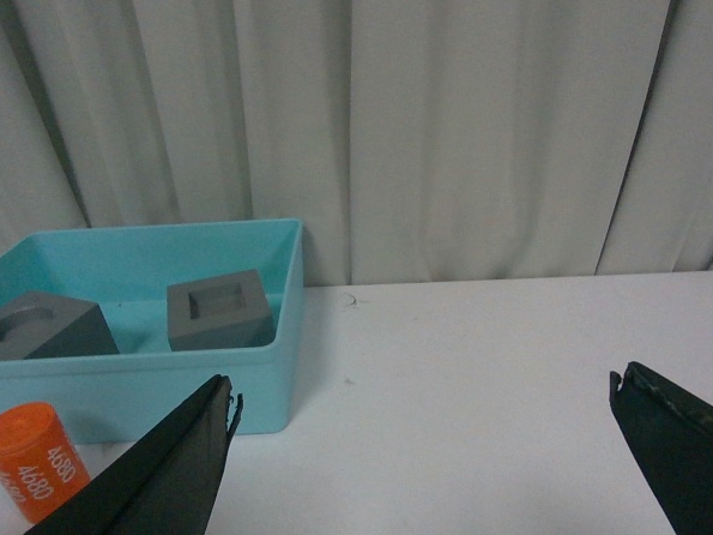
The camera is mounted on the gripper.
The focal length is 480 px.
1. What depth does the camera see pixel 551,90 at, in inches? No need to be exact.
19 inches
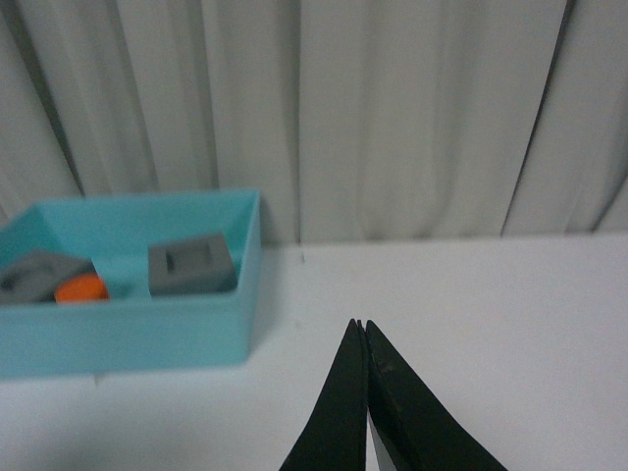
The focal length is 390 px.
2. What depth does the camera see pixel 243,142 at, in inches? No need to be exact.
20 inches
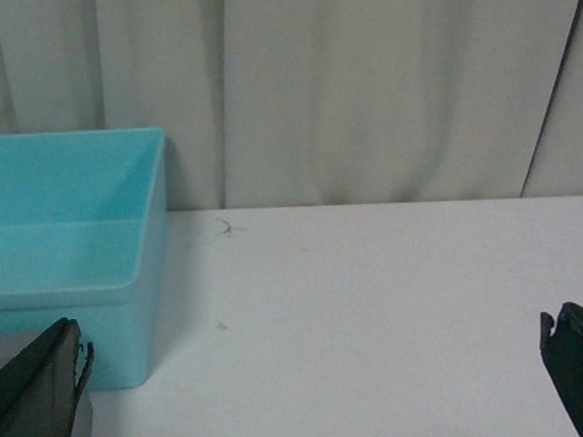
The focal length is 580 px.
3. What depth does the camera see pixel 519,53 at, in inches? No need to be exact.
21 inches
